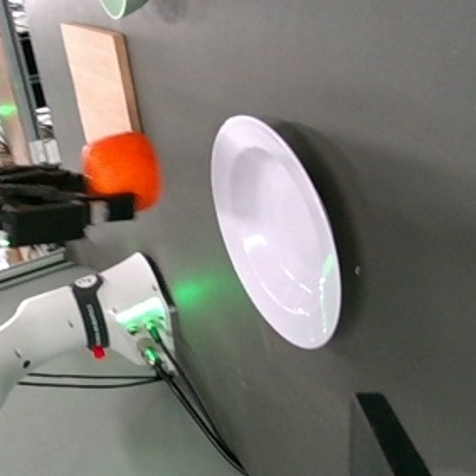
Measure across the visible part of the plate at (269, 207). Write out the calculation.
Physical size ≈ 21.4 cm
Edge pixels: (238, 117), (314, 347)
Apparent size = √((314 - 238)² + (347 - 117)²) = 242 px
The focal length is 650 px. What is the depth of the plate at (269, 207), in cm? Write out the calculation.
Distance = focal length × physical size / apparent size = 650 × 21.4 / 242 = 57.5 cm
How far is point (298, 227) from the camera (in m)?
0.589
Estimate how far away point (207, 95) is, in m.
0.718
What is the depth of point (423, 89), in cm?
40.7
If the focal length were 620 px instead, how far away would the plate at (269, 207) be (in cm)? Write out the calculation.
Distance = focal length × physical size / apparent size = 620 × 21.4 / 242 = 54.8 cm
